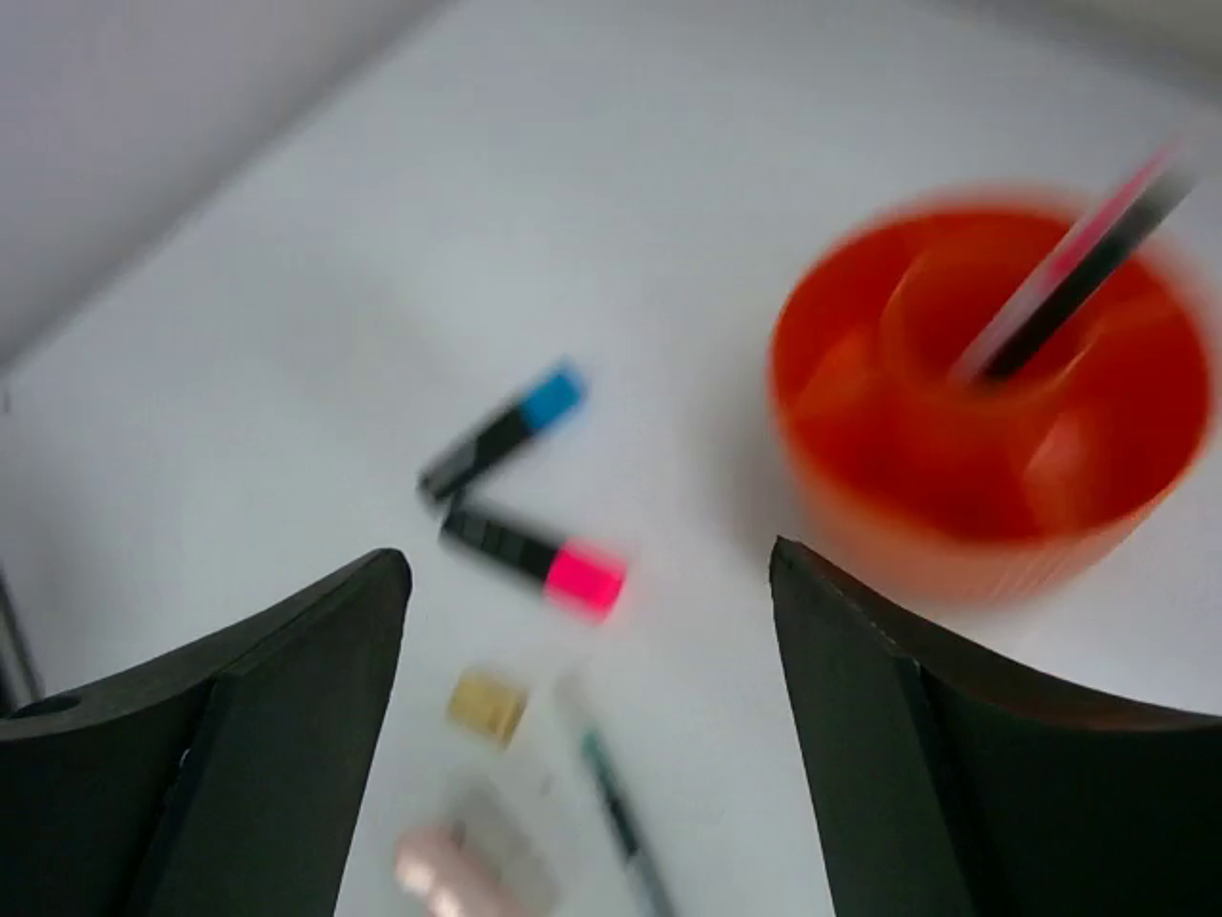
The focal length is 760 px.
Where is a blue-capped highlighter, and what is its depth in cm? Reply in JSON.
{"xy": [537, 409], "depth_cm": 40.7}
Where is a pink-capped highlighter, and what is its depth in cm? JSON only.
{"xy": [575, 574], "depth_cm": 35.9}
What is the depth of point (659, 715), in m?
0.34
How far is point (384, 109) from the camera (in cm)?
58.9
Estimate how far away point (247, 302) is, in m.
0.54
